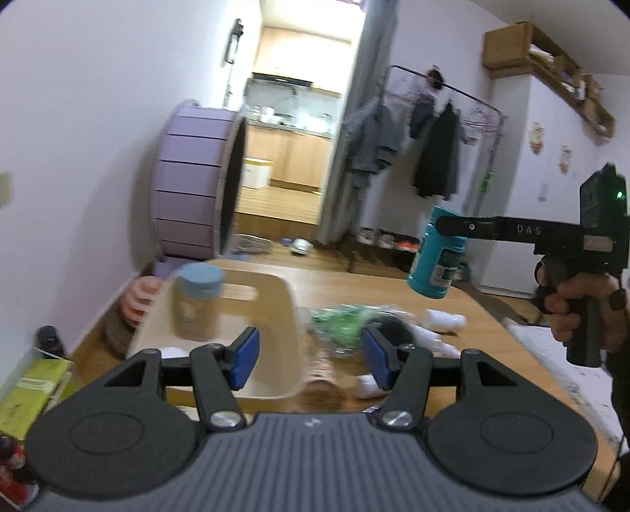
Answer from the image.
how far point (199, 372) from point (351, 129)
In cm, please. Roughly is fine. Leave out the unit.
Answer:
193
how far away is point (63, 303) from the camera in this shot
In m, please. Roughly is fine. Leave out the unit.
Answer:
0.63
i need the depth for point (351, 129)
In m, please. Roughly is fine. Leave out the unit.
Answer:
1.76
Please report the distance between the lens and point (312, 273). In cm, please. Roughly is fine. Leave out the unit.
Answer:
56
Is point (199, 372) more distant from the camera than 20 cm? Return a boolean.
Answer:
False
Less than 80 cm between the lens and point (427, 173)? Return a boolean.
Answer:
False
